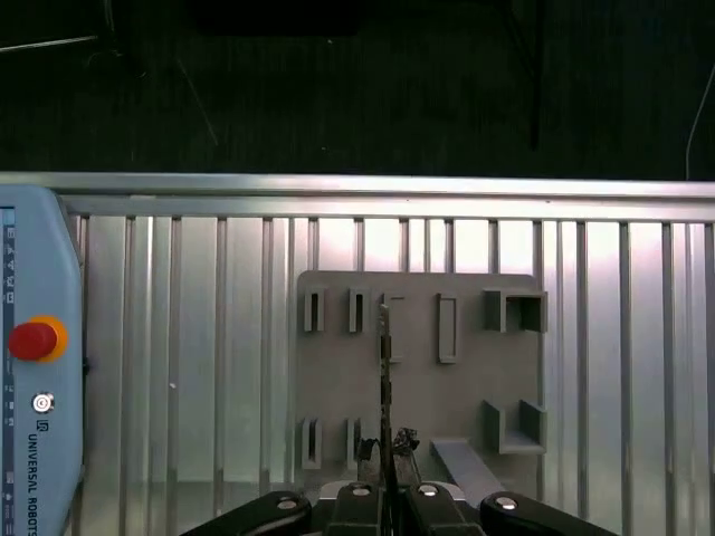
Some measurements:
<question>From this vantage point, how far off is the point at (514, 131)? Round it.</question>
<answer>I'd say 117 cm.</answer>
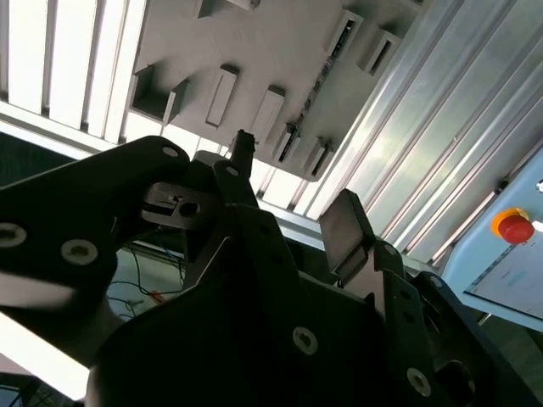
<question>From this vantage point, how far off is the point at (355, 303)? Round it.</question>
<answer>I'd say 9 cm.</answer>
